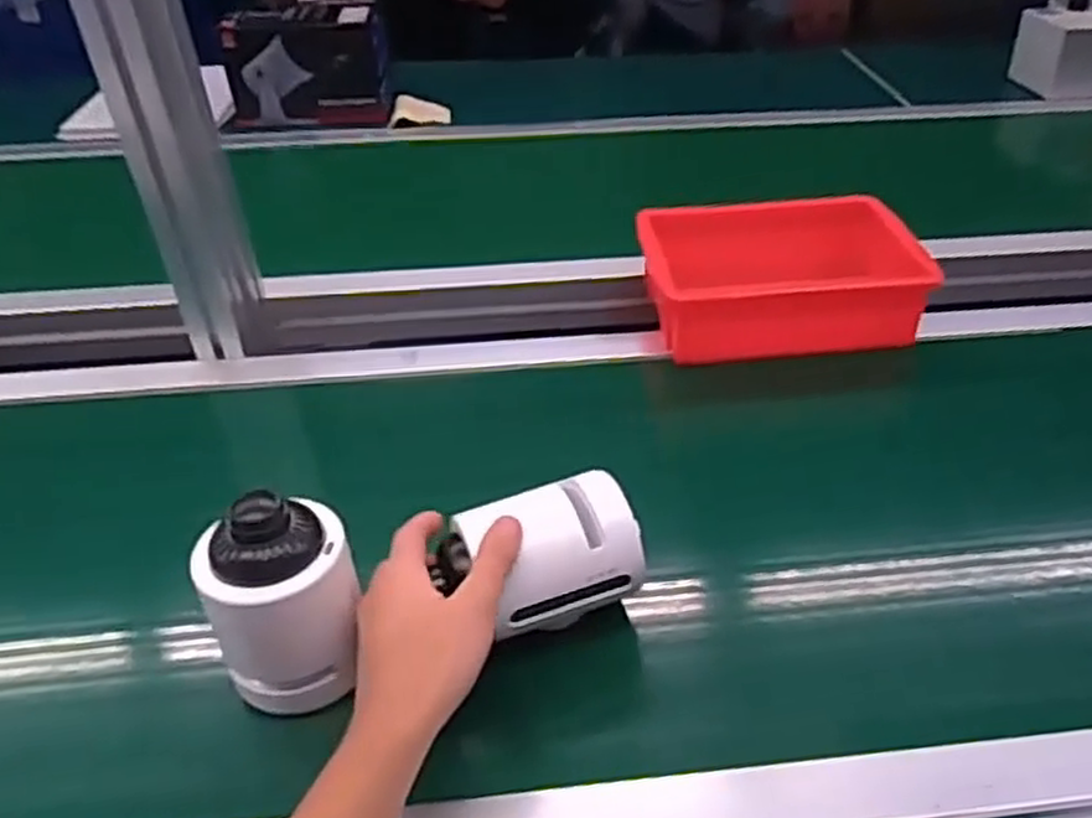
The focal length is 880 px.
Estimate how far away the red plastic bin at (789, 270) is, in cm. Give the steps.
Opposite edges: (647, 289), (941, 268)
Real size ≈ 27.2 cm
Size in pixels = sqrt((941 - 647)^2 + (289 - 268)^2) = 295 px
Distance from the camera = focal length * real size / size in pixels = 880 * 27.2 / 295 = 81.1 cm
